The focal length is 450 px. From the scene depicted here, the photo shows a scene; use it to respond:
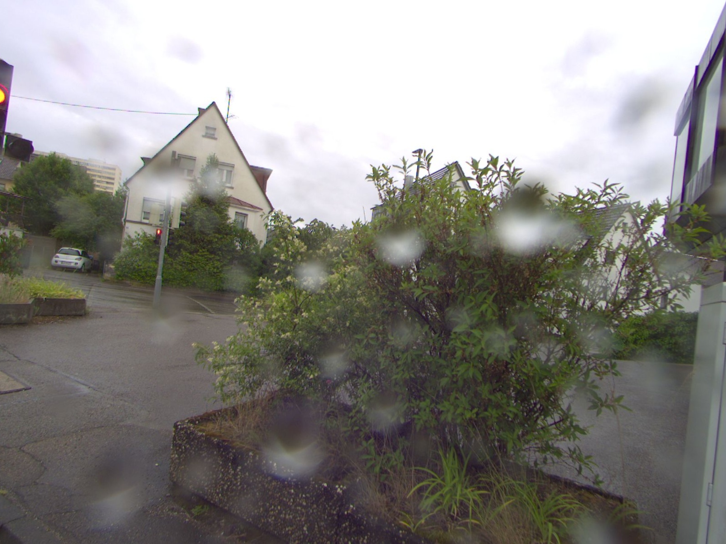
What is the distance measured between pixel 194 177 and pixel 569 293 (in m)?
25.8

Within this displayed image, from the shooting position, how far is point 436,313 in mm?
2204

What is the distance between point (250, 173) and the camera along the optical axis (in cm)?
2803

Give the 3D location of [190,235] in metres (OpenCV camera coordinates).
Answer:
(-9.48, -1.90, 24.42)

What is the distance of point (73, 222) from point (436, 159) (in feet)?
112

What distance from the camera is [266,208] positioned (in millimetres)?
28327

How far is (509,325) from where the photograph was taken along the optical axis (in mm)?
2092

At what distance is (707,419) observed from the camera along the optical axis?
5935 millimetres

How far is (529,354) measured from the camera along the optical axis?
2.04 metres

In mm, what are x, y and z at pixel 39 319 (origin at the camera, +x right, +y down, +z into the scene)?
(-5657, 803, 7657)

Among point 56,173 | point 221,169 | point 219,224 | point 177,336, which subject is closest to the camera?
point 177,336

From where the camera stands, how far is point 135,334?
750 cm

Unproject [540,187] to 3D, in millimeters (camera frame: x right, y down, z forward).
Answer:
(862, -392, 2210)

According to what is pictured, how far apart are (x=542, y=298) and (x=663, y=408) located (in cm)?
557

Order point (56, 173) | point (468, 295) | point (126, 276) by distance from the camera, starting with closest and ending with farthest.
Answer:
point (468, 295) → point (126, 276) → point (56, 173)

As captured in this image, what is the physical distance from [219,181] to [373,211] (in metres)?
13.0

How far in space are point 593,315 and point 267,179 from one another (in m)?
28.4

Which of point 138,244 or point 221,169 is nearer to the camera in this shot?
point 138,244

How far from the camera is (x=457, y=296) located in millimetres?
2227

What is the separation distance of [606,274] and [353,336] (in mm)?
1594

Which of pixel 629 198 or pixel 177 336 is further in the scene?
pixel 177 336

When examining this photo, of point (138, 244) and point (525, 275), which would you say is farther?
point (138, 244)

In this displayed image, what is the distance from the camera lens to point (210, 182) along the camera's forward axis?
2481 cm
